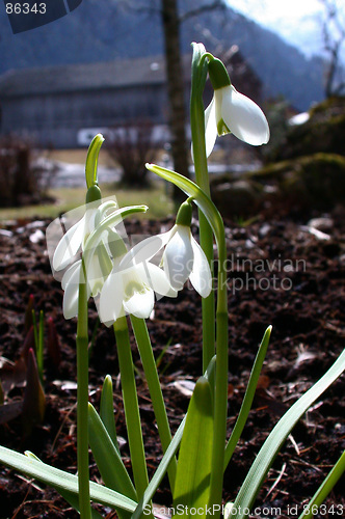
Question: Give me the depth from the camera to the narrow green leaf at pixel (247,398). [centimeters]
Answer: 24.2

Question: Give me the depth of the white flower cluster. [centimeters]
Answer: 20.7

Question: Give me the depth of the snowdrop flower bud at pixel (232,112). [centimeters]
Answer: 22.2

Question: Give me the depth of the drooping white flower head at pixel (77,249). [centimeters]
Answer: 21.8

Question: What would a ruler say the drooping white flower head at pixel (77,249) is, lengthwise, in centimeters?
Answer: 3.5

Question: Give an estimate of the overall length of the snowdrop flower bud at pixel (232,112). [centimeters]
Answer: 3.0

